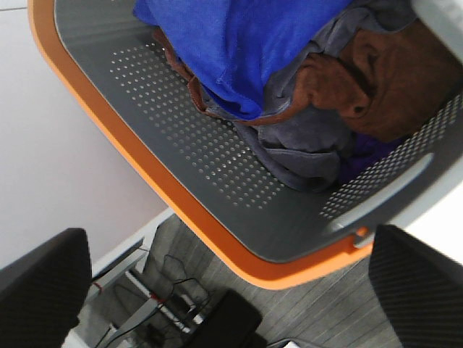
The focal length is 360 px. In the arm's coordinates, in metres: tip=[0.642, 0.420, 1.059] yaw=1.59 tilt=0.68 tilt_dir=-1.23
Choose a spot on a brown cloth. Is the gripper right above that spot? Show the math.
Brown cloth: pixel (376, 81)
Where the gripper would land: (417, 69)
Offset right in the image: about -0.030 m
Offset up in the image: about -0.018 m
Image right, in the arm's axes = (cos(yaw), sin(yaw)) = (cos(1.59), sin(1.59)) = (-0.019, 1.000)
Image up, in the arm's axes = (-sin(yaw), cos(yaw)) = (-1.000, -0.019)
Move = offset right * image right + offset up * image up = -0.030 * (-0.019, 1.000) + (-0.018) * (-1.000, -0.019) = (0.019, -0.030) m
Target = tip + move = (0.642, 0.420) + (0.019, -0.030) = (0.661, 0.390) m
Distance to move = sqrt(0.019^2 + (-0.030)^2) = 0.036 m
Lined up (within 0.02 m)? 0.036 >= 0.02, so no
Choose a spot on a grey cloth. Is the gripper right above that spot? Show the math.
Grey cloth: pixel (304, 152)
Where the gripper would land: (417, 69)
Offset right in the image: about -0.077 m
Offset up in the image: about -0.102 m
Image right, in the arm's axes = (cos(yaw), sin(yaw)) = (cos(1.59), sin(1.59)) = (-0.019, 1.000)
Image up, in the arm's axes = (-sin(yaw), cos(yaw)) = (-1.000, -0.019)
Move = offset right * image right + offset up * image up = -0.077 * (-0.019, 1.000) + (-0.102) * (-1.000, -0.019) = (0.103, -0.075) m
Target = tip + move = (0.642, 0.420) + (0.103, -0.075) = (0.745, 0.345) m
Distance to move = sqrt(0.103^2 + (-0.075)^2) = 0.127 m
Lined up (within 0.02 m)? 0.127 >= 0.02, so no
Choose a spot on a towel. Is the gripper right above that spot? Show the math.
Towel: pixel (246, 43)
Where the gripper would land: (417, 69)
Offset right in the image: about -0.154 m
Offset up in the image: about -0.002 m
Image right, in the arm's axes = (cos(yaw), sin(yaw)) = (cos(1.59), sin(1.59)) = (-0.019, 1.000)
Image up, in the arm's axes = (-sin(yaw), cos(yaw)) = (-1.000, -0.019)
Move = offset right * image right + offset up * image up = -0.154 * (-0.019, 1.000) + (-0.002) * (-1.000, -0.019) = (0.005, -0.154) m
Target = tip + move = (0.642, 0.420) + (0.005, -0.154) = (0.647, 0.266) m
Distance to move = sqrt(0.005^2 + (-0.154)^2) = 0.154 m
Lined up (within 0.02 m)? 0.154 >= 0.02, so no
